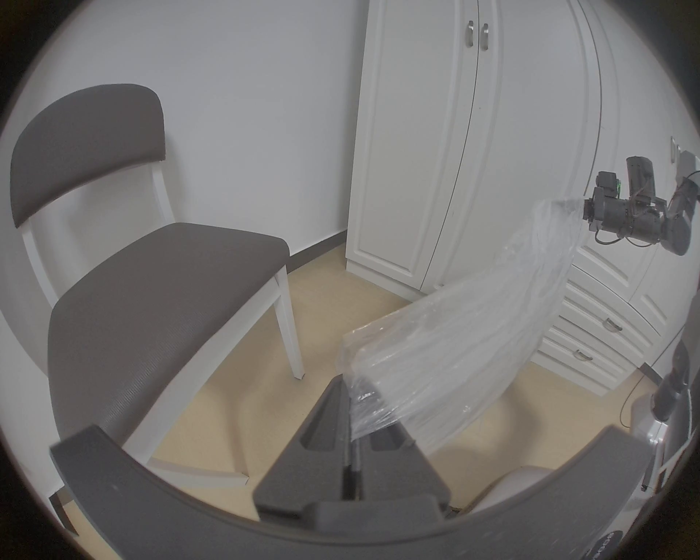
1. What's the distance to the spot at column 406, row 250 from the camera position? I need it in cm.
about 73.5 cm
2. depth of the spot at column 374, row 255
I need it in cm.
about 84.2 cm
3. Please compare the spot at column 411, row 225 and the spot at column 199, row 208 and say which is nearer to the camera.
the spot at column 199, row 208
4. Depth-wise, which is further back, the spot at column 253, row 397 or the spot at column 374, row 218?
the spot at column 374, row 218
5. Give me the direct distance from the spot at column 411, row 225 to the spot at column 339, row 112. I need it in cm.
about 67.4 cm
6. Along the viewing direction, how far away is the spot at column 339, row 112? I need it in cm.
about 72.5 cm
